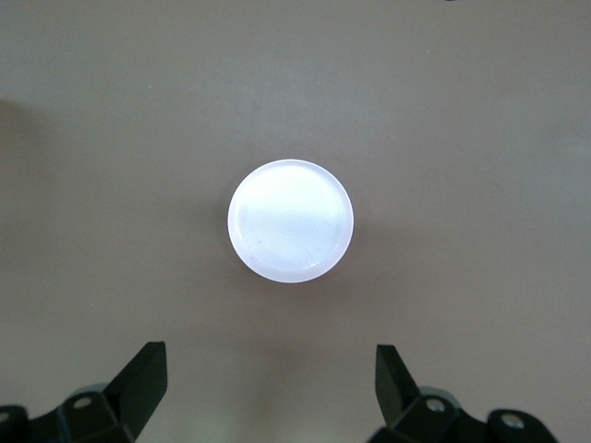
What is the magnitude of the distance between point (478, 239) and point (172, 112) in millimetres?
505

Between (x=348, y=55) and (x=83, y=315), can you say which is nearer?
(x=348, y=55)

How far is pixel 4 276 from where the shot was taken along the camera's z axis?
0.557m

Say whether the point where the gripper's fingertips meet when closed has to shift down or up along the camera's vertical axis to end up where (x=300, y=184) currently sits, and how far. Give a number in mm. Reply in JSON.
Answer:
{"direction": "up", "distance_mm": 118}

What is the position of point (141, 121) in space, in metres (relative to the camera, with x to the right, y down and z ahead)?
(-0.228, -0.149, 0.520)

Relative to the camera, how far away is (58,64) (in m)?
0.505

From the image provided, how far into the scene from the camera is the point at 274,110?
0.520m

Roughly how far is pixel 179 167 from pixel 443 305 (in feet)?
1.533

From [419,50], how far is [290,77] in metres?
0.189

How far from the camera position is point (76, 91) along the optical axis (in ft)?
1.679

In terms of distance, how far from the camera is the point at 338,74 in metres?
0.512

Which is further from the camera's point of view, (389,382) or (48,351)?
(48,351)

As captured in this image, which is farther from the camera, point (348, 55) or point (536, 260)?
point (536, 260)

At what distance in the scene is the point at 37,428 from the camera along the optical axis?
0.333 ft

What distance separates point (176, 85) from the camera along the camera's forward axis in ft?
1.680

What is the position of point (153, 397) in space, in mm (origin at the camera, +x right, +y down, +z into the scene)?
(-55, 67, 136)

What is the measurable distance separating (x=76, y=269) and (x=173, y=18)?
0.403 metres

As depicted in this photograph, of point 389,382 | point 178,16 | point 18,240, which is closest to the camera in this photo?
point 389,382

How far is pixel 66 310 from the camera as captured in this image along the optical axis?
0.569 meters

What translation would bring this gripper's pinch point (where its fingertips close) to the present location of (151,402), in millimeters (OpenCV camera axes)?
(-44, 8, -30)

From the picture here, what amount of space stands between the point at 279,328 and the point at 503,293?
1.205 feet

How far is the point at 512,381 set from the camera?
59.9 cm

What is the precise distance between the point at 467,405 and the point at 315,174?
0.472m

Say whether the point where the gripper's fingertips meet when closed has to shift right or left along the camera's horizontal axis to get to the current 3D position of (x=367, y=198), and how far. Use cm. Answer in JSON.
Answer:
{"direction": "right", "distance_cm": 11.8}

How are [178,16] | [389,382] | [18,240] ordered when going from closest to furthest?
[389,382] → [178,16] → [18,240]

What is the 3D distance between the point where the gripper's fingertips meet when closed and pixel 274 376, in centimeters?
47.2

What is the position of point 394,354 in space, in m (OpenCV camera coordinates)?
(0.037, 0.050, 0.136)
